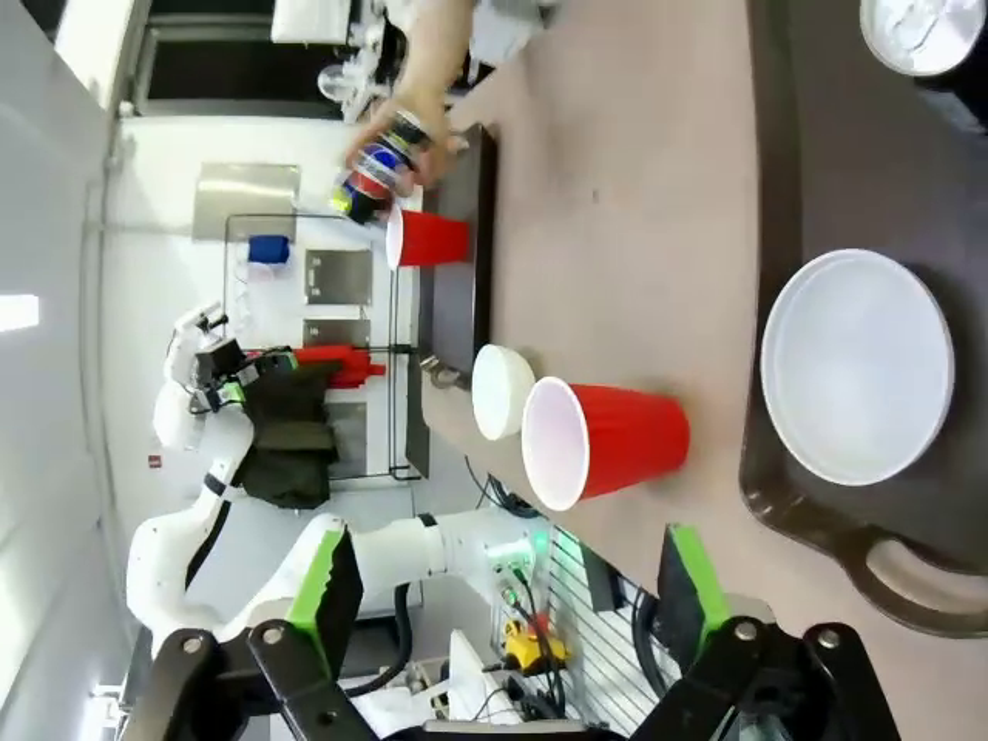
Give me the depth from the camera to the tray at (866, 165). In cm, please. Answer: I'd say 26 cm.
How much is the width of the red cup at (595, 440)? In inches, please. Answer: Roughly 3 in.
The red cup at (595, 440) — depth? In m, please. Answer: The red cup at (595, 440) sits about 0.37 m away.
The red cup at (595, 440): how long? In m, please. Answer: 0.13 m or so.
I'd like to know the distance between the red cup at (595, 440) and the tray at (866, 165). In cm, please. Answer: I'd say 25 cm.
